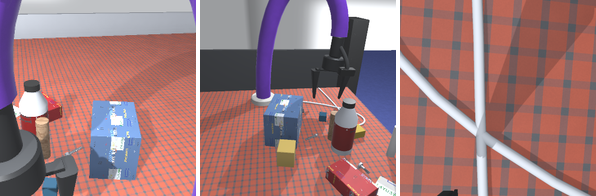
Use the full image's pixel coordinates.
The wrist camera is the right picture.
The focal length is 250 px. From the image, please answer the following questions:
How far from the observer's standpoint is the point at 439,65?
0.133 m

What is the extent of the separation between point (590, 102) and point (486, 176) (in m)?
0.071

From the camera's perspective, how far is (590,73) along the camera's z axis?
0.139m

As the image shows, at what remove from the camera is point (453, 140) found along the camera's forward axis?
5.34 inches

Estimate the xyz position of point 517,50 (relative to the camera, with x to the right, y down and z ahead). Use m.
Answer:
(0.011, -0.026, 0.136)

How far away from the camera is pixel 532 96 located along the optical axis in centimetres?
13.7

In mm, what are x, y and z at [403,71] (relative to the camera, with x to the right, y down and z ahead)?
(-50, -14, 132)

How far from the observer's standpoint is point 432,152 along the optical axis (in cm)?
13.5

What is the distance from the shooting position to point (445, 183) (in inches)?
5.37

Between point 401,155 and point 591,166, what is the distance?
10.7cm

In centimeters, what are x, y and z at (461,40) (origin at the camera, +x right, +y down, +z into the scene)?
(-2.0, -3.1, 13.4)

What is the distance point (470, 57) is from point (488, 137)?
44 mm

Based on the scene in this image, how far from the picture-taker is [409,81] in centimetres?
13.3

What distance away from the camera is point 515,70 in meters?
0.136

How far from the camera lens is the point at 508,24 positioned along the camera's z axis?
0.443ft
